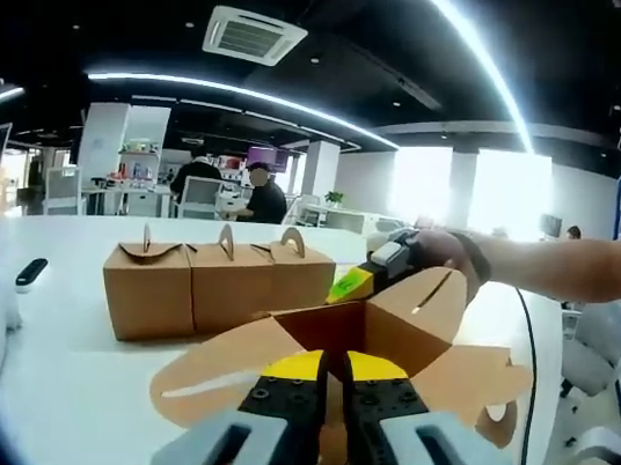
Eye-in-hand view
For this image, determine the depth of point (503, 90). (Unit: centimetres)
Looks like 157 cm.
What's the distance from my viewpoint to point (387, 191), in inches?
The camera is 188 in from point (387, 191).
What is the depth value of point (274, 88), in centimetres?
Maybe 329 cm.
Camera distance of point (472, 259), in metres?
About 0.25 m from the camera.
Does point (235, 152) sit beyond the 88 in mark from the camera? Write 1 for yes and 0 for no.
1
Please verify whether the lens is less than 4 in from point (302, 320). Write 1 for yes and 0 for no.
0
